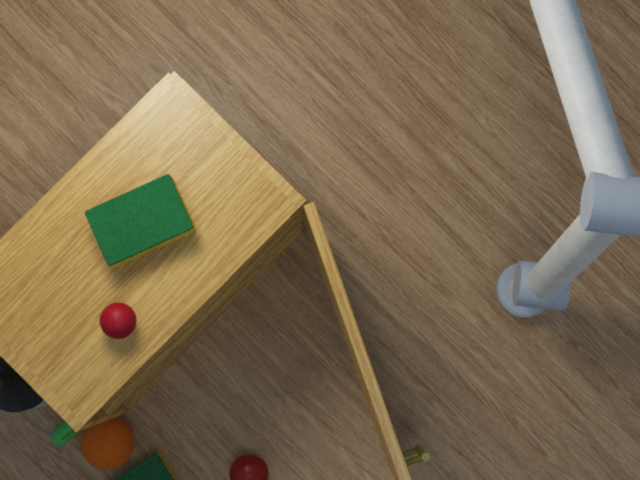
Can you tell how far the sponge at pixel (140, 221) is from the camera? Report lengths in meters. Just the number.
1.34

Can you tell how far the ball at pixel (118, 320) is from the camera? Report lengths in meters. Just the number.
1.33

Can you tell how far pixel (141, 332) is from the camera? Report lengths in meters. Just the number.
1.37

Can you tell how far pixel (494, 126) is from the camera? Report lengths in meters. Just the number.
1.72

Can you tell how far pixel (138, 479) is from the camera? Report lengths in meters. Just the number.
1.64

